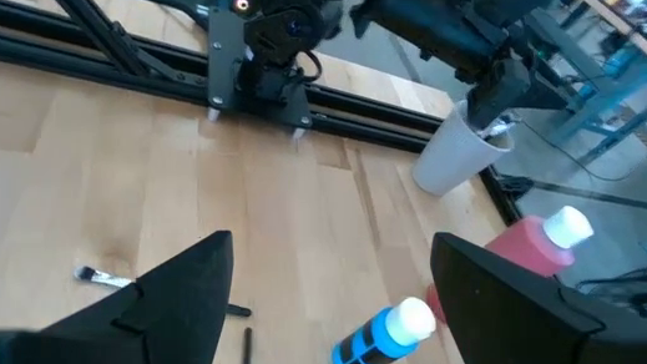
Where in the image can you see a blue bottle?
(382, 340)

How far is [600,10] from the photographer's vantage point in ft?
9.571

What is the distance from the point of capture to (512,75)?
33.3 cm

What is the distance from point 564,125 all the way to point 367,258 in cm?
334.4

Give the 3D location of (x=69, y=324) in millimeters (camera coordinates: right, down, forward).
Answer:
(-38, 22, 59)

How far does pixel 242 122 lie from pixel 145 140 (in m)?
0.118

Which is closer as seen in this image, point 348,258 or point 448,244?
point 448,244

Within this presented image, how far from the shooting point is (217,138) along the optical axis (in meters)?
0.434

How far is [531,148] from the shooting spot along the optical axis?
289.3 cm

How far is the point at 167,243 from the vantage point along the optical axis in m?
0.333

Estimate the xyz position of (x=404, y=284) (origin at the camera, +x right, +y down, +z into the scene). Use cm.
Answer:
(8.3, 10.6, 42.6)

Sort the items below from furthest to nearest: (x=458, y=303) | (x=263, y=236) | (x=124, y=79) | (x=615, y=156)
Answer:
(x=615, y=156) → (x=124, y=79) → (x=263, y=236) → (x=458, y=303)

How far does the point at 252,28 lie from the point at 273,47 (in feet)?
0.094

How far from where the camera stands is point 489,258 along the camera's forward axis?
0.293ft

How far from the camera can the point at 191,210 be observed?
36.4 cm

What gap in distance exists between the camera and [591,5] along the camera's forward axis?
298.6 cm

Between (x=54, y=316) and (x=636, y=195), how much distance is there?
150.72 inches

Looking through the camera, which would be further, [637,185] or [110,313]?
[637,185]
